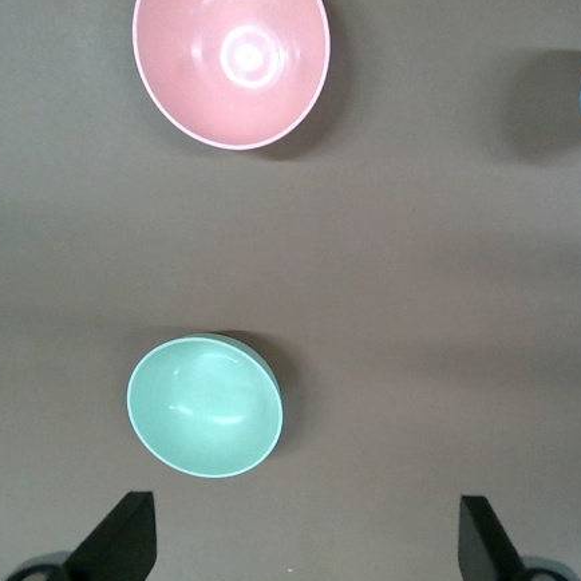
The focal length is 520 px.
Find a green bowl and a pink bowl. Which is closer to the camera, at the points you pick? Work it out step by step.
Green bowl: pixel (204, 395), depth ~ 49.1 cm
Pink bowl: pixel (230, 64), depth ~ 39.3 cm
Compare the depths: 39.3 < 49.1
Answer: pink bowl
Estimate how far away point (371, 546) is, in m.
0.545
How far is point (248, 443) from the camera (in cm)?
47.9
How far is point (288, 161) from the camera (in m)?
0.424
